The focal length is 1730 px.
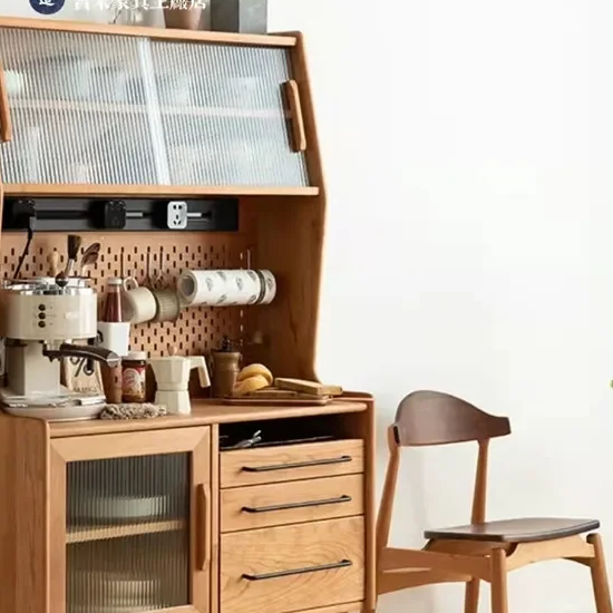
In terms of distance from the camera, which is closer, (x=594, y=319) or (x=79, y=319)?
(x=79, y=319)

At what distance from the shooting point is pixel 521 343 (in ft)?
17.1

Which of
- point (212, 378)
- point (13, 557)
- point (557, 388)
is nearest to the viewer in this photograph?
point (13, 557)

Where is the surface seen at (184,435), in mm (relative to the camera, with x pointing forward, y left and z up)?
(3860, 273, -288)

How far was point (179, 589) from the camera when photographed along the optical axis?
3.88 meters

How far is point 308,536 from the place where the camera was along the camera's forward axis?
4.09 m

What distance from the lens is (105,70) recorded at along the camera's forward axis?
3.95 meters

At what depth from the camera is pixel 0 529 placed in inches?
146

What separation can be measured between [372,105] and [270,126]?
61 cm

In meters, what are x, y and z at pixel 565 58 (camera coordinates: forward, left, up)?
(5.29, -0.79, 0.76)

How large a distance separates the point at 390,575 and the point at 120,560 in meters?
1.01

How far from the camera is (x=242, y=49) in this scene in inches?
166

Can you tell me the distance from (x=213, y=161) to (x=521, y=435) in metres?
1.59

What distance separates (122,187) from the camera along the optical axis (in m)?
3.90

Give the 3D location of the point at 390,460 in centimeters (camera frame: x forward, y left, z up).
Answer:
(468, -23, -42)

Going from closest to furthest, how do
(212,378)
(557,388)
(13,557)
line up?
(13,557), (212,378), (557,388)

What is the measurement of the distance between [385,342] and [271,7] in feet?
3.25

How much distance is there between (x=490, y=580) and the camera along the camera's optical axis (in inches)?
172

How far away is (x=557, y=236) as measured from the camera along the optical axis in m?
5.31

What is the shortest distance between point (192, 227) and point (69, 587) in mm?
1036

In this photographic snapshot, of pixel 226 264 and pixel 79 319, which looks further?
pixel 226 264

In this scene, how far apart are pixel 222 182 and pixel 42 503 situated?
94cm

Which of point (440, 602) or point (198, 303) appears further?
point (440, 602)
